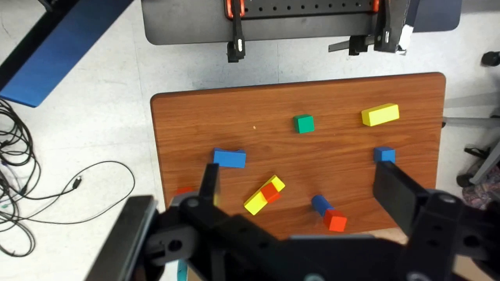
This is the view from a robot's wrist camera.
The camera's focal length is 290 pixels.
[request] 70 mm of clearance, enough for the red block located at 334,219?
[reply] yes
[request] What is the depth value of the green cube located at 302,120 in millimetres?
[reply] 558 mm
